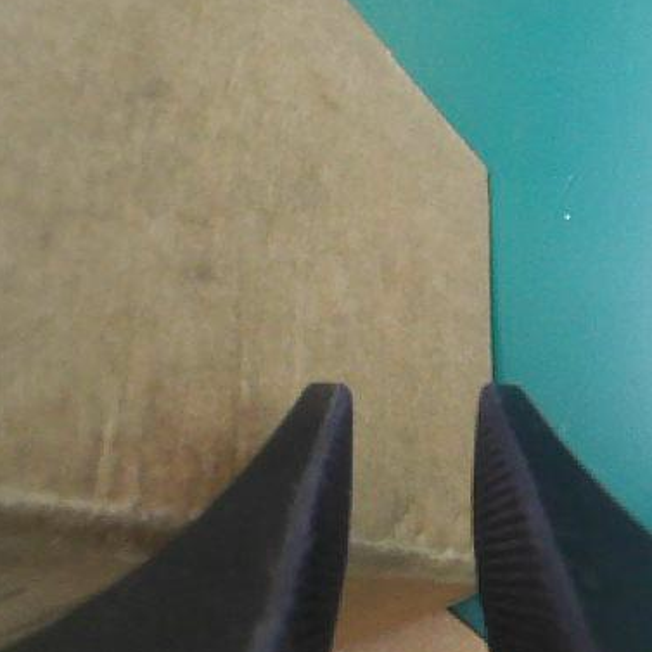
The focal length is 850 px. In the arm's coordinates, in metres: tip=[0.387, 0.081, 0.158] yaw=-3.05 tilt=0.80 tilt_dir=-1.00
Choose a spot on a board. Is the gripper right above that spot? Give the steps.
Board: at (111, 192)
Spot straight below the gripper: (569, 473)
Error right in the picture ~ -0.022 m
Error up in the picture ~ 0.027 m
Picture right, in the arm's axes = (cos(yaw), sin(yaw)) = (cos(-3.05), sin(-3.05)) = (-0.996, -0.091)
Picture up, in the arm's axes = (-sin(yaw), cos(yaw)) = (0.091, -0.996)
Move = error right * picture right + error up * picture up = -0.022 * (-0.996, -0.091) + 0.027 * (0.091, -0.996) = (0.024, -0.025) m
New position = tip + move = (0.387, 0.081) + (0.024, -0.025) = (0.411, 0.056) m
Distance to move = sqrt(0.024**2 + (-0.025)**2) = 0.035 m
Lined up (within 0.02 m)? 0.035 >= 0.02, so no
